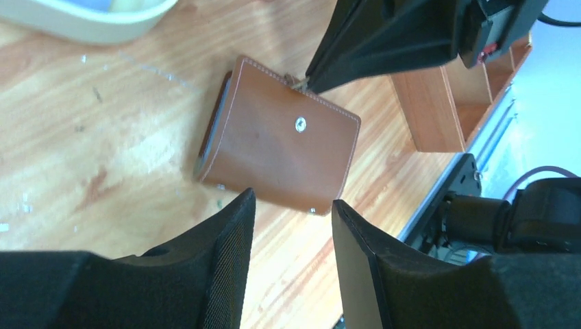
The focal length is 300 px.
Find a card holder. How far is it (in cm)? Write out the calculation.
Position in the image: (277, 150)
Endpoints: (261, 199), (297, 91)
Size in pixels = sqrt((297 - 261)**2 + (199 - 91)**2) = 114 px
True size ~ 7.3 cm
Depth = focal length * true size / size in pixels = 300 * 7.3 / 114 = 19.2 cm
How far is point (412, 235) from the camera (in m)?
0.323
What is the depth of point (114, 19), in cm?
11.0
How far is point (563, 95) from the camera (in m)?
0.470
